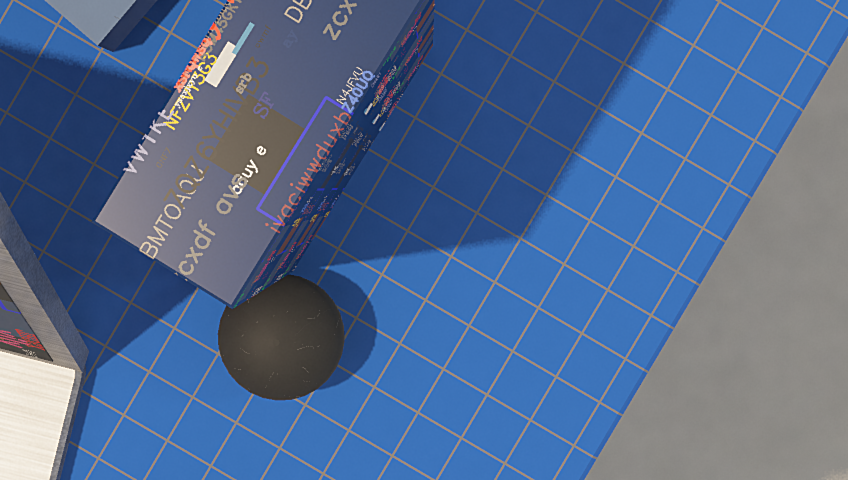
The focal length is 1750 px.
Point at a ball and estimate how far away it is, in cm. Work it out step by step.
Location: (282, 339)
Edges: (227, 369), (339, 313)
Span in pixels = sqrt((339 - 227)**2 + (369 - 313)**2) = 125 px
Real span ~ 4.2 cm
Distance from the camera = focal length * real span / span in pixels = 1750 * 4.2 / 125 = 58.8 cm
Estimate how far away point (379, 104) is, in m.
0.510
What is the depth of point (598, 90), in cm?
61.6
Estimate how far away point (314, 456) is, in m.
0.620
